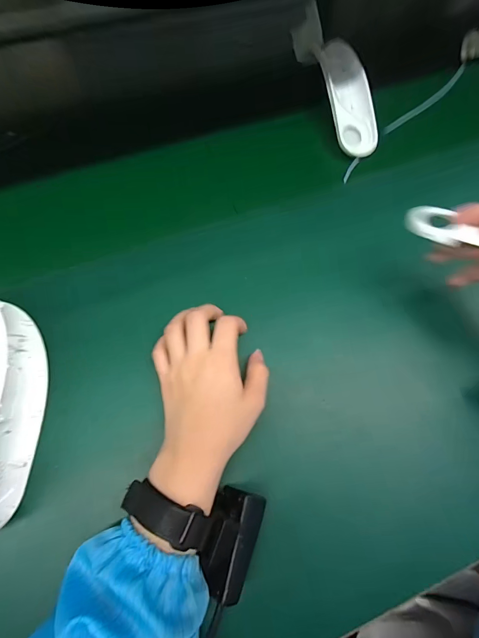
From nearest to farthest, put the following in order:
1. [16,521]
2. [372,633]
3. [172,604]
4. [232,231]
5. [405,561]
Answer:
1. [172,604]
2. [16,521]
3. [372,633]
4. [405,561]
5. [232,231]

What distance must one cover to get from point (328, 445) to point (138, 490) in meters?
0.309

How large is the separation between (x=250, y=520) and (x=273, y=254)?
0.370m

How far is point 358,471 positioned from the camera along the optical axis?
1.426 ft

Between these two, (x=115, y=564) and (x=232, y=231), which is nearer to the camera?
(x=115, y=564)

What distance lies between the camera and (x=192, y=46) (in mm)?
431

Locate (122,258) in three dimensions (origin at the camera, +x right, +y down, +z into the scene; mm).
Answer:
(-167, -87, 455)

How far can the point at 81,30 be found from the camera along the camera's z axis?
0.396 m

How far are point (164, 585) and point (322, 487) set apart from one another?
0.306 metres

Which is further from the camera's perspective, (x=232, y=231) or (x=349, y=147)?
(x=232, y=231)

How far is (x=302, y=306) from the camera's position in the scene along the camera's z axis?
49.8 centimetres

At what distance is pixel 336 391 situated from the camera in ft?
1.540

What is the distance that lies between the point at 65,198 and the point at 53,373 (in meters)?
0.232

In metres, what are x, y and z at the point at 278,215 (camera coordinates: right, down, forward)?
(0.061, -0.160, 0.493)

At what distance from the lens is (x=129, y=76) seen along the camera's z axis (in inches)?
16.73

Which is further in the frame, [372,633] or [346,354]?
[346,354]

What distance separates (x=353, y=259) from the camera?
1.476ft

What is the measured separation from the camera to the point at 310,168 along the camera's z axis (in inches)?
18.12

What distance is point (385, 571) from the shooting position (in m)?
0.384

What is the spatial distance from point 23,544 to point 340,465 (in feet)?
1.218

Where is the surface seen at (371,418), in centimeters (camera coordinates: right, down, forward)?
(18.1, 13.7, 43.7)

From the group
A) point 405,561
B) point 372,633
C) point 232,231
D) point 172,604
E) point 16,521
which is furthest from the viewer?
point 232,231

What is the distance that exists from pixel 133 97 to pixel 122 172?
102 mm
